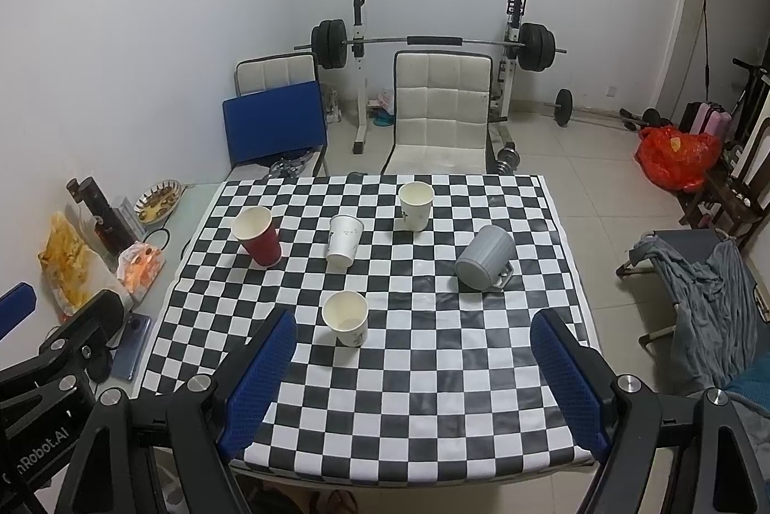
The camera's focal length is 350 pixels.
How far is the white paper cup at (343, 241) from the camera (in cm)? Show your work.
Actual size ≈ 10.6 cm
Endpoints: (339, 266), (348, 215)
Size in pixels = √((348 - 339)² + (266 - 215)²) = 52 px
Depth = focal length × actual size / size in pixels = 350 × 10.6 / 52 = 71.3 cm
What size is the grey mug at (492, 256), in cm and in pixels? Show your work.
Actual size ≈ 13.3 cm
Endpoints: (469, 289), (509, 233)
Size in pixels = √((509 - 469)² + (289 - 233)²) = 69 px
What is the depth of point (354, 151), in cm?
223.8
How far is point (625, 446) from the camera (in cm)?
5.6
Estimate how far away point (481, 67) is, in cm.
127.4
